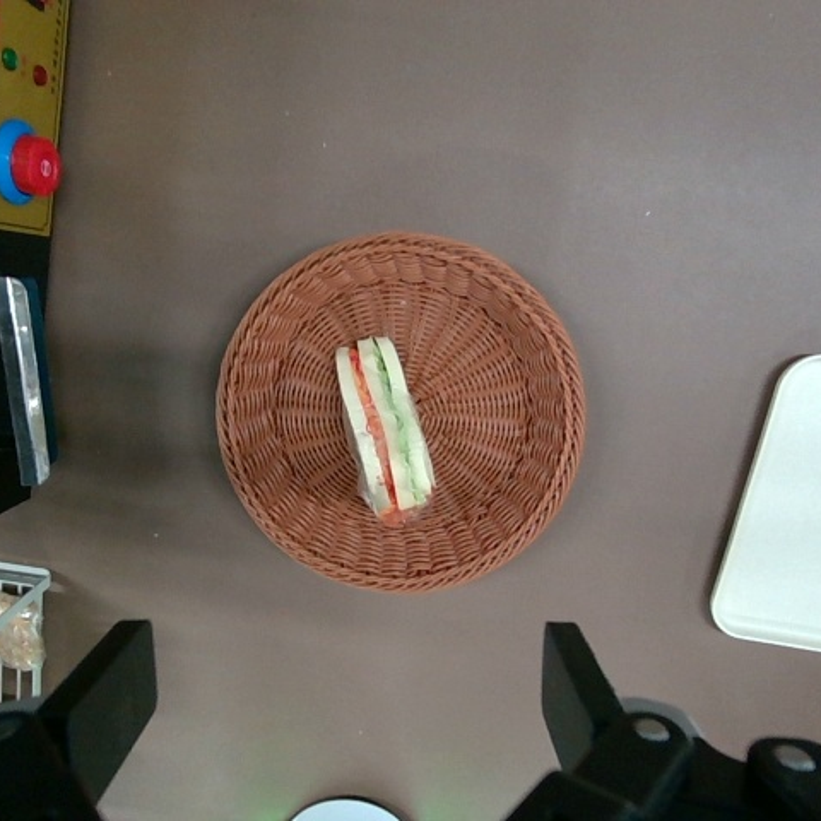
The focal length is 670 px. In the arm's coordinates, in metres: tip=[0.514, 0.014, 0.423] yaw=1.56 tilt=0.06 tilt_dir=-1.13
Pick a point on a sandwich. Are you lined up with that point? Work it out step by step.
Sandwich: at (383, 426)
Where the gripper would land: (410, 400)
Error right in the picture ≈ -0.020 m
Error up in the picture ≈ -0.017 m
Picture right, in the arm's axes = (cos(yaw), sin(yaw)) = (cos(1.56), sin(1.56)) = (0.011, 1.000)
Picture up, in the arm's axes = (-sin(yaw), cos(yaw)) = (-1.000, 0.011)
Move = error right × picture right + error up × picture up = -0.020 × (0.011, 1.000) + (-0.017) × (-1.000, 0.011) = (0.017, -0.020) m
Target = tip + move = (0.514, 0.014) + (0.017, -0.020) = (0.531, -0.006) m
Distance to move = √(0.017² + (-0.020)²) = 0.026 m
Lined up (within 0.02 m)? 0.026 ≥ 0.02, so no
